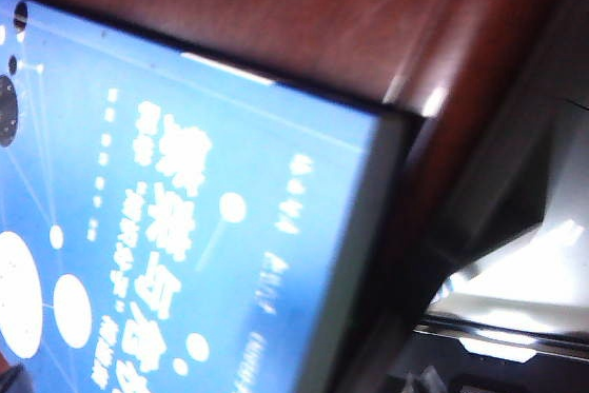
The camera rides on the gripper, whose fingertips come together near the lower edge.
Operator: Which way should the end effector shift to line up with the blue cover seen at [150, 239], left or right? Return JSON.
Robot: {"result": "left"}
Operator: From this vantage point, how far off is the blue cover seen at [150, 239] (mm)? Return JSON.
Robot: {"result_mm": 153}
